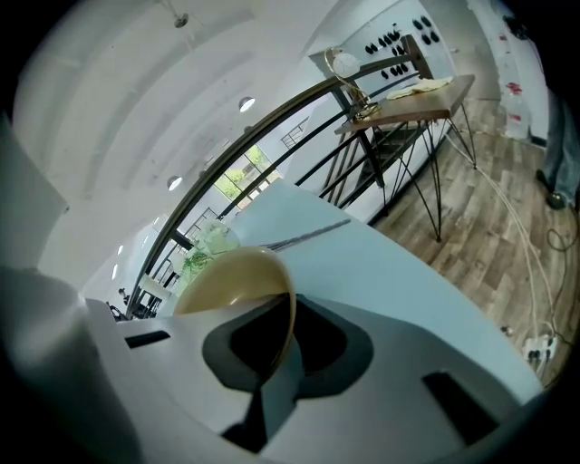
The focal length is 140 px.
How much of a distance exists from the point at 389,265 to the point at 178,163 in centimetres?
619.2

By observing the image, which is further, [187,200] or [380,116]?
[187,200]

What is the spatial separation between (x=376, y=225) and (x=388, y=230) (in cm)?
11.5

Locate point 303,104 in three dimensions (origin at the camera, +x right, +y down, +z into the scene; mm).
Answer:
(67, -701, 613)

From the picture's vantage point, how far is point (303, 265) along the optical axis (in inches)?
5.83

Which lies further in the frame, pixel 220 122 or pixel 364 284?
pixel 220 122

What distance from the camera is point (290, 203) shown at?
11.64 inches

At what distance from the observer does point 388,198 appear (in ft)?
3.137

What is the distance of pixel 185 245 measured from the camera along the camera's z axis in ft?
2.509

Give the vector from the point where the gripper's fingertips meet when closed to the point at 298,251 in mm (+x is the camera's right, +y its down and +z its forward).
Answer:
(16, -25, 62)

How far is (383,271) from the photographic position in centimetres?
9.2

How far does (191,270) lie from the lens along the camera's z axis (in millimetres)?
188

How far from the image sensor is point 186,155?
13.012 ft

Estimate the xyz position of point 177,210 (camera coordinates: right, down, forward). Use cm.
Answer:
(-65.6, -10.6, 65.2)

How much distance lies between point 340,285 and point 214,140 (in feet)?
21.168

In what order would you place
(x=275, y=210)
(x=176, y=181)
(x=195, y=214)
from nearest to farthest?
(x=275, y=210)
(x=176, y=181)
(x=195, y=214)

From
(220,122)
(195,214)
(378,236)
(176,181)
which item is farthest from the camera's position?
(195,214)

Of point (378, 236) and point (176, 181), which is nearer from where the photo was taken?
point (378, 236)

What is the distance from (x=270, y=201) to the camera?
0.405 metres

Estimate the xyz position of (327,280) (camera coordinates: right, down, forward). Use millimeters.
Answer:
(33, 47, 118)

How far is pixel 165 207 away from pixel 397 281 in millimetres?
6618

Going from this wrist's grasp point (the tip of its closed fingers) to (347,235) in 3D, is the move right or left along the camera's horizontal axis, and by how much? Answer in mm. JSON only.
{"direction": "right", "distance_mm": 67}

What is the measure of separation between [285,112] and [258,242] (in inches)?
29.08

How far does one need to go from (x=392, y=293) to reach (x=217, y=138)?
6.522 meters

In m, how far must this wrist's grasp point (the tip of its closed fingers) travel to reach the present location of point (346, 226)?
0.100

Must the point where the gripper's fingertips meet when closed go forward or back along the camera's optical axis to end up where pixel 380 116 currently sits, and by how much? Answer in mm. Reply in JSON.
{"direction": "forward", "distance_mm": 295}

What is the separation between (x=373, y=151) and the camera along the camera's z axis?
2.805 feet
